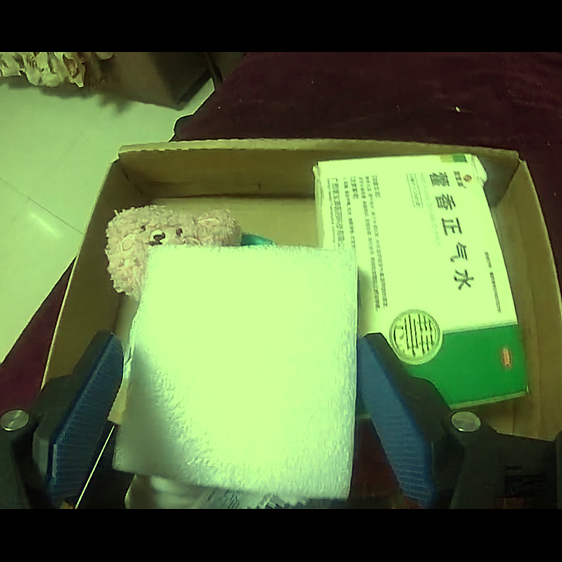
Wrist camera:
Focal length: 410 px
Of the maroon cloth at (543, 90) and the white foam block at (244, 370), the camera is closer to the white foam block.
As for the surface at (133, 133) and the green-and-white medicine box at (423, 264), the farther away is the surface at (133, 133).
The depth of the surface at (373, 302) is 134 mm.
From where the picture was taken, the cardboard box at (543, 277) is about 145 mm away.
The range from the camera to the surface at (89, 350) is 101 mm.
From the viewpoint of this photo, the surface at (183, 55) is 1197 mm away.
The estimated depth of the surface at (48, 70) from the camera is 1366 mm.
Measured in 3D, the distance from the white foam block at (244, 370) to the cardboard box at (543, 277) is 126 mm.
